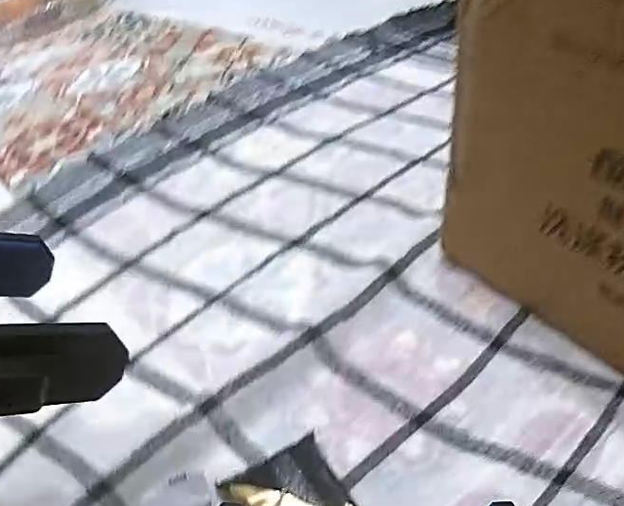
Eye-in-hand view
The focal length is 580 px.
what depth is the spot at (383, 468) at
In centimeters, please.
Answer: Estimated at 20.1 cm.
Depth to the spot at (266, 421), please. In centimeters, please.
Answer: 22.1 cm.
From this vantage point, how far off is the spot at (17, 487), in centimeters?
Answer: 20.5 cm or so.
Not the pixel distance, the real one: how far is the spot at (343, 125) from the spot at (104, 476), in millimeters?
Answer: ~286 mm
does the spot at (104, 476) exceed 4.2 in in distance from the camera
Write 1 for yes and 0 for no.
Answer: 1
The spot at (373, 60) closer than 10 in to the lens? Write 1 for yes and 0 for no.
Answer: 0
